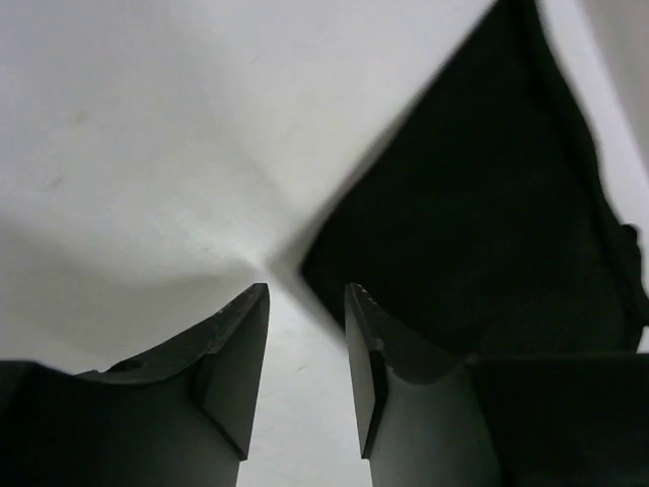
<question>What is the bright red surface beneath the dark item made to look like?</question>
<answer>The surface isn't red; it's whitish.</answer>
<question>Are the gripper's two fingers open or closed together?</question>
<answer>The two fingers are open, with a gap between them.</answer>
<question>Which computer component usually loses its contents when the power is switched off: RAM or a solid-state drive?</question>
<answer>RAM</answer>
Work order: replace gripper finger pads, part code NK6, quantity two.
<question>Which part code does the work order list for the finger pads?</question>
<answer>The part code listed is NK6.</answer>
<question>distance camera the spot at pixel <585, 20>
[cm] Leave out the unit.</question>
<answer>31.7</answer>
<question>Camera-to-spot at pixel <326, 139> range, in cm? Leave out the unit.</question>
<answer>18.6</answer>
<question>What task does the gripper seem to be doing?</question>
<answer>Reaching for a dark cloth's corner</answer>
